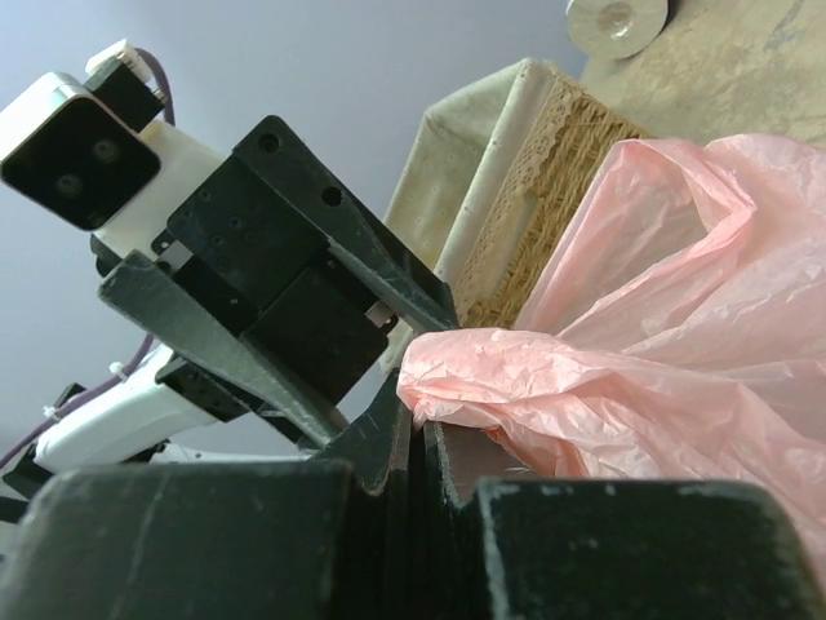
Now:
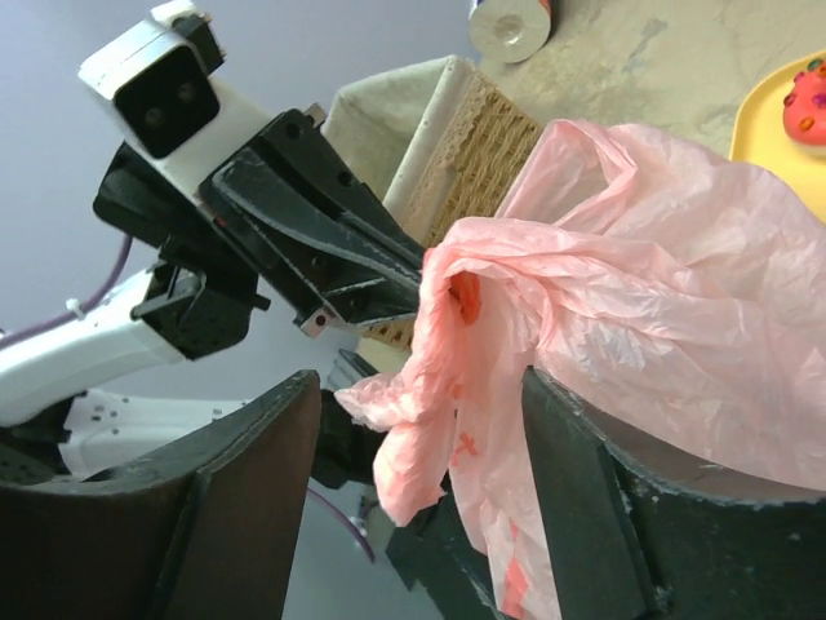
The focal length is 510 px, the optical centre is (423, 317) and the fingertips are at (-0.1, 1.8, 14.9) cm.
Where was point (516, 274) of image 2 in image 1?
[505, 419]
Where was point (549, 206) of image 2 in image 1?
[619, 263]
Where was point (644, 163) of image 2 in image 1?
[769, 195]
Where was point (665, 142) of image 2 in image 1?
[801, 161]
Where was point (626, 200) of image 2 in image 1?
[738, 255]
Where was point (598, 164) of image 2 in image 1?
[691, 201]
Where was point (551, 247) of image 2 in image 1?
[545, 384]
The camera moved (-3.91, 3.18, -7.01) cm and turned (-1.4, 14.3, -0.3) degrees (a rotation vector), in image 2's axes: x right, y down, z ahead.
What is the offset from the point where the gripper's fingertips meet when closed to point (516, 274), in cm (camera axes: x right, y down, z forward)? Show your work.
Same point in image 1: (505, 419)
Lens distortion: small
Without the rotation = (505, 419) rotated by (1.4, -14.3, 0.3) degrees = (376, 405)
Disparity in x = 376 - 516 = -140 px
Pixels from centre = 376 - 423 = -47 px
Depth = (focal length · move right - pixels from centre · move ahead) / disparity = (510 · (-3.91) - (-47) · (-7.01)) / (-140) = (-1994.1 - 329.47) / (-140) = -2323.57 / (-140) = 16.6 cm
Right of the camera = (x - centre x) · depth / focal length = (516 - 423) · 16.6 / 510 = 3.0 cm
Down from the camera = (y - centre y) · depth / focal length = (274 - 317) · 16.6 / 510 = -1.4 cm
From the fingertips = (right, down, depth) - fingertips = (3.0, -1.4, 16.6) - (-0.1, 1.8, 14.9) = (3.1, -3.2, 1.7) cm
Between the fingers? no
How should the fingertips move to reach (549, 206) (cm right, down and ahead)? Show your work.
Same point in image 1: (619, 263)
Lens distortion: small
Without the rotation = (619, 263) rotated by (1.4, -14.3, 0.3) degrees = (484, 255)
Disparity in x = 484 - 549 = -65 px
Pixels from centre = 484 - 423 = 61 px
Depth = (focal length · move right - pixels from centre · move ahead) / disparity = (510 · (-3.91) - 61 · (-7.01)) / (-65) = (-1994.1 - (-427.61)) / (-65) = -1566.49 / (-65) = 24.1 cm
Right of the camera = (x - centre x) · depth / focal length = (549 - 423) · 24.1 / 510 = 6.0 cm
Down from the camera = (y - centre y) · depth / focal length = (206 - 317) · 24.1 / 510 = -5.2 cm
From the fingertips = (right, down, depth) - fingertips = (6.0, -5.2, 24.1) - (-0.1, 1.8, 14.9) = (6.1, -7.0, 9.2) cm
Between the fingers? no
